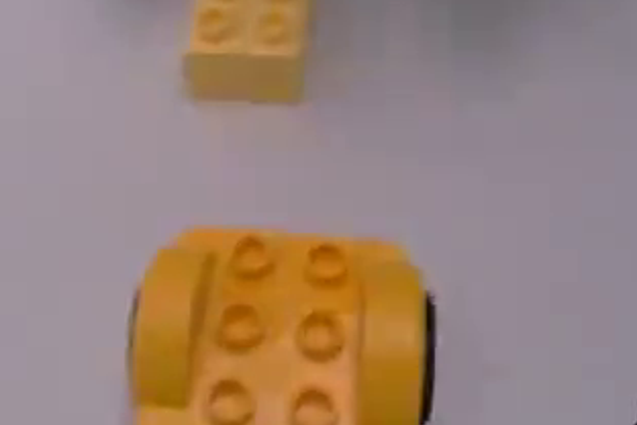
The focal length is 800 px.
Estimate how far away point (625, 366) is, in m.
0.174
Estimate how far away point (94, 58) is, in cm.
24.1
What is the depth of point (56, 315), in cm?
19.0
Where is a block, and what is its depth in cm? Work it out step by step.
Pixel: (248, 48)
Edge pixels: (191, 31), (308, 36)
Size in the image = sqrt((308 - 191)**2 + (36 - 31)**2) = 117 px
Physical size ~ 3.1 cm
Depth = focal length * physical size / size in the image = 800 * 3.1 / 117 = 21.2 cm
